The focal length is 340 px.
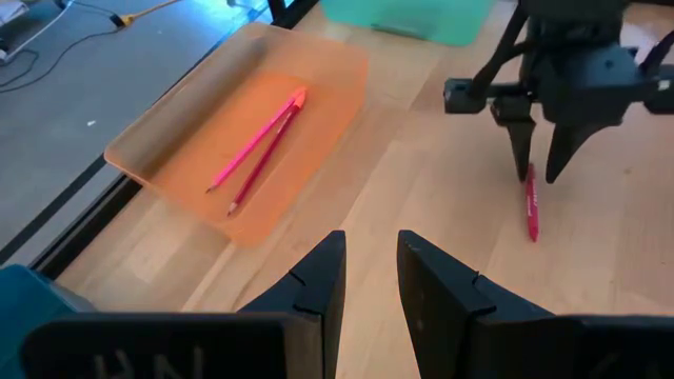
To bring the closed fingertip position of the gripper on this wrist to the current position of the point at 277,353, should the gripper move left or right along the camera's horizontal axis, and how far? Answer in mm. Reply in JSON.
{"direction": "left", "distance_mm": 17}

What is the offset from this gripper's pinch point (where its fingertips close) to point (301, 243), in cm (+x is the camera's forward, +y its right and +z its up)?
(23.1, -4.8, -3.2)

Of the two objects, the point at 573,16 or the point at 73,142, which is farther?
the point at 73,142

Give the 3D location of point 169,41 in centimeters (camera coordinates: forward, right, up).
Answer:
(227.3, -114.9, 101.8)

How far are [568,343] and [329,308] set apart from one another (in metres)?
0.041

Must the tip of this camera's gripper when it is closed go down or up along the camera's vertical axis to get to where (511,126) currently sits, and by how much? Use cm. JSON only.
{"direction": "up", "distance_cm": 7.7}

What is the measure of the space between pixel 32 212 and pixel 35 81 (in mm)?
1133

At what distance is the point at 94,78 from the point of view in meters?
2.129

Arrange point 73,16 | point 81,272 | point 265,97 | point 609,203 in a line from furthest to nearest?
point 73,16, point 265,97, point 81,272, point 609,203

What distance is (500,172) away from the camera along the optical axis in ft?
1.175

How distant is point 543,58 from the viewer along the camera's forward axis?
0.843 feet

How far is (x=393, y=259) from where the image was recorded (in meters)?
0.321

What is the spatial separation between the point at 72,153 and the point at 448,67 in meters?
2.035

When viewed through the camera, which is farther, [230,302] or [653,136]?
[653,136]

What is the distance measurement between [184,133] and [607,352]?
0.463 meters

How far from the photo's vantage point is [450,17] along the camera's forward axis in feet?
1.509

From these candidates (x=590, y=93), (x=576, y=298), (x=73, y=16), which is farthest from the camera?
(x=73, y=16)

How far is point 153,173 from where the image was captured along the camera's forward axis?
40.8cm

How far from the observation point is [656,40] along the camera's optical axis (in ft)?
1.426

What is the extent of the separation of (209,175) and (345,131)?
0.171m

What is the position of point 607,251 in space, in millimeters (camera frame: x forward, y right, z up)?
(301, 238, -52)

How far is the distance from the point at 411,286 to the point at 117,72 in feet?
8.601

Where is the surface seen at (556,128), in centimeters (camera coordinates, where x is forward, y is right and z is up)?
(31.1, 19.9, 5.9)

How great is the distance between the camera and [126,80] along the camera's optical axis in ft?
6.820

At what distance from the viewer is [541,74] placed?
10.24 inches

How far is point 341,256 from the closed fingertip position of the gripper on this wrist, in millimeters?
23

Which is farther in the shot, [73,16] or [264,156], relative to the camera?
[73,16]
